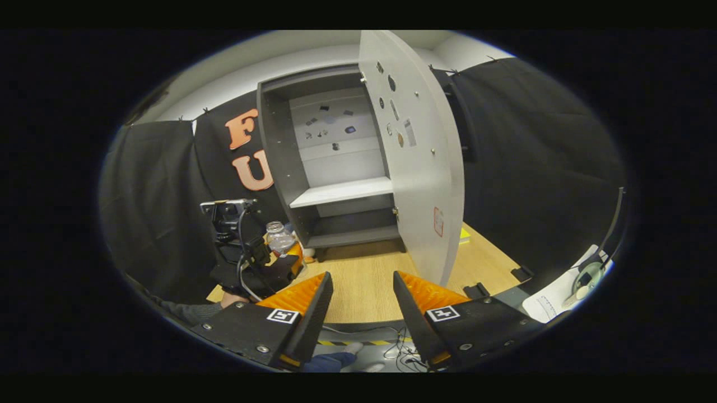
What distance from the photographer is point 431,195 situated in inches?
10.36

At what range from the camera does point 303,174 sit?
848 mm

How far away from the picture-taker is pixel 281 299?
9.2 cm

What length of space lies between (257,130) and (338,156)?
0.627 metres

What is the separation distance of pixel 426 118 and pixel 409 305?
23.5cm

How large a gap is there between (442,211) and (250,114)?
126.8 centimetres

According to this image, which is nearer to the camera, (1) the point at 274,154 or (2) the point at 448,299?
(2) the point at 448,299

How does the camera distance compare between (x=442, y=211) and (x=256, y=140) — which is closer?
(x=442, y=211)

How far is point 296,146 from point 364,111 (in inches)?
16.84

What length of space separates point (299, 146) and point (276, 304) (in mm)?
914

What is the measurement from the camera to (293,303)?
3.59 inches

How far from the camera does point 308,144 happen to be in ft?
2.669

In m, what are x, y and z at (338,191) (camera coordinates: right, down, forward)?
(-0.088, -0.117, 0.728)

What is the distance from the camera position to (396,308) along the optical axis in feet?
1.440

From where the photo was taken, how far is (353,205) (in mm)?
1018

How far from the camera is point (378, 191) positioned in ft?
2.043

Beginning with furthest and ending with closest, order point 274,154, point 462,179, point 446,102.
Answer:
point 274,154 > point 462,179 > point 446,102

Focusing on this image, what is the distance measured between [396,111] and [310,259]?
2.381ft

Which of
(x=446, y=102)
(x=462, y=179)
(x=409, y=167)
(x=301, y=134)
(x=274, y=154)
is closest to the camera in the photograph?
(x=446, y=102)

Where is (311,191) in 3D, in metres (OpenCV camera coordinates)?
(-0.235, -0.131, 0.818)

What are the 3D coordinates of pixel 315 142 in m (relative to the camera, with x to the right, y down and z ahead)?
(-0.233, -0.443, 0.814)

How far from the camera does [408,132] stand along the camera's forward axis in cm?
26.2

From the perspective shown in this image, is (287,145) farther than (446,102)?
Yes
